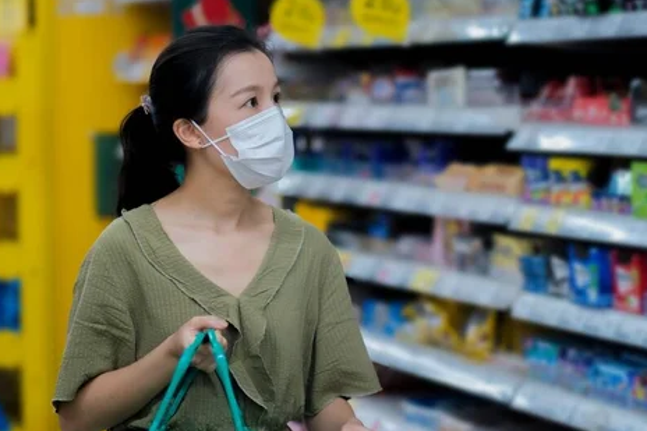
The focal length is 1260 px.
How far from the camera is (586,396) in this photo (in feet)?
11.0

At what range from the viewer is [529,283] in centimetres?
360

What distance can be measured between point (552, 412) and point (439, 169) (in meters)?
1.04

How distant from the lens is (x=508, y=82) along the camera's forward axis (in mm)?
3799

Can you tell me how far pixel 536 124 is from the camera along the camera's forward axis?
353cm

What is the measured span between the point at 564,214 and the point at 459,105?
2.06 feet

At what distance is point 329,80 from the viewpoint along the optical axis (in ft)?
15.9

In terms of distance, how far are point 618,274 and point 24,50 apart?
2781 millimetres

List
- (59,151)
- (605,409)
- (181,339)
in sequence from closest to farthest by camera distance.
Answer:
(181,339), (605,409), (59,151)

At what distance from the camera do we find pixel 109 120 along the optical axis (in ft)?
17.9

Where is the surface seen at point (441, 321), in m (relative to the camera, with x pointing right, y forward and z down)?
(0.38, 4.10, 0.35)

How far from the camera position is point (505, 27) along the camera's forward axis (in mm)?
3570

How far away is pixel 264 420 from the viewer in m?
1.85

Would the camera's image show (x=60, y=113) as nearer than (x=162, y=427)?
No

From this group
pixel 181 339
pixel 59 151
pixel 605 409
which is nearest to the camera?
pixel 181 339

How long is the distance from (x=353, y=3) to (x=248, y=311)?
2.26m

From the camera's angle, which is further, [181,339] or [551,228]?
[551,228]

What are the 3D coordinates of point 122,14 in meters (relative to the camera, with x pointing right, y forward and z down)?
(-0.87, 5.49, -0.87)

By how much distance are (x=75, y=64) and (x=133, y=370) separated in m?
3.71

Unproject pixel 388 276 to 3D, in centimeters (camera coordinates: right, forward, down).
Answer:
(21, 412, 20)

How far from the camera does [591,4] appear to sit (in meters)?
3.23

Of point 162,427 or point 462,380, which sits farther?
point 462,380

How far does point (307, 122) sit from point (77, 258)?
1.39 meters
